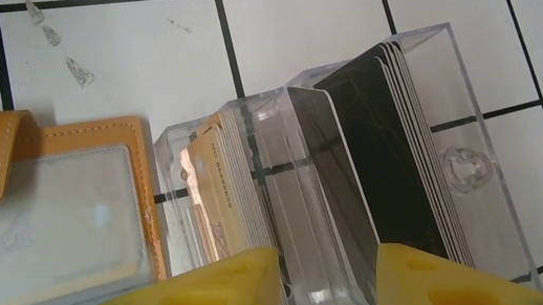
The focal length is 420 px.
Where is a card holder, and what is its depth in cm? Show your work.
Location: (72, 234)
Edges: (75, 124), (75, 304)
Size in the image = 304 - 124 = 180 px
Real size ~ 7.4 cm
Depth = focal length * real size / size in the image = 420 * 7.4 / 180 = 17.3 cm
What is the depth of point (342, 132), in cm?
13.6
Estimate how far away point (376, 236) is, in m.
0.131
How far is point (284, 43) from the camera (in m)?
0.226
